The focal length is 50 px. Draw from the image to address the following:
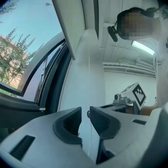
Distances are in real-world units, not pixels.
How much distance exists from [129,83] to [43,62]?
258.5cm

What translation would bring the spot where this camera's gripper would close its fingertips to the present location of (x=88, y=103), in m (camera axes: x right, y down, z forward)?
(0.012, 0.041, 0.112)

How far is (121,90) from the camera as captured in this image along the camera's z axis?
1.61 meters

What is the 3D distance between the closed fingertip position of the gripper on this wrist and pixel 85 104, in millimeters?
122

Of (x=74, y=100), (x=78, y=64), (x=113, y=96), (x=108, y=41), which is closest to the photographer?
(x=74, y=100)

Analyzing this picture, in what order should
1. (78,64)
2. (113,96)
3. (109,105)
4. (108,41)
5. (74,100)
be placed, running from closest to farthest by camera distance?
(109,105) → (74,100) → (78,64) → (108,41) → (113,96)

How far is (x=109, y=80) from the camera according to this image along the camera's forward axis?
183.0 cm

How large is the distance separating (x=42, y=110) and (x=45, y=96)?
0.07 meters

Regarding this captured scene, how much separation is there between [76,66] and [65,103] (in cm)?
23.1

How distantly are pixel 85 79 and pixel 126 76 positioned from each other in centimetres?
239.2

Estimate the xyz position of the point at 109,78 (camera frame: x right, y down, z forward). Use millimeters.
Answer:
(1029, -232, 1866)

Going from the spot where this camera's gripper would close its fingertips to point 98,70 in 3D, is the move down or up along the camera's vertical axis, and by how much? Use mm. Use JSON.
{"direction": "up", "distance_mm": 132}

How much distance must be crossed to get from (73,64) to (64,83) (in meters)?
0.14

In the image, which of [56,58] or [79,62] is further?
[79,62]

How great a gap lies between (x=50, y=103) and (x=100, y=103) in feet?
0.77

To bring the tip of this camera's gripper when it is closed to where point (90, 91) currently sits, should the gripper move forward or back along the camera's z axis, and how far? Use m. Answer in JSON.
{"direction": "forward", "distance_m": 0.126}

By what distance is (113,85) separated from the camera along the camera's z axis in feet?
5.71

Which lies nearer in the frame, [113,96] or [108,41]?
[108,41]

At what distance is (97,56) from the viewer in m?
0.31

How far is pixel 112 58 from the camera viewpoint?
5.457 ft

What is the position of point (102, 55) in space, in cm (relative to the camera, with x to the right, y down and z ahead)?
(68.8, -109.0, 165.5)

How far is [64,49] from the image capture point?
0.30 metres

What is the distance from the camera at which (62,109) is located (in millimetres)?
223

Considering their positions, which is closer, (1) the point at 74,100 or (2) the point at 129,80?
(1) the point at 74,100

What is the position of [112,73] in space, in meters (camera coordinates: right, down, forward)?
(1.213, -0.456, 1.921)

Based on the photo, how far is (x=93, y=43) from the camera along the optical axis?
1.302 ft

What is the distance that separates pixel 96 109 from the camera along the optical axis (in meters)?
0.09
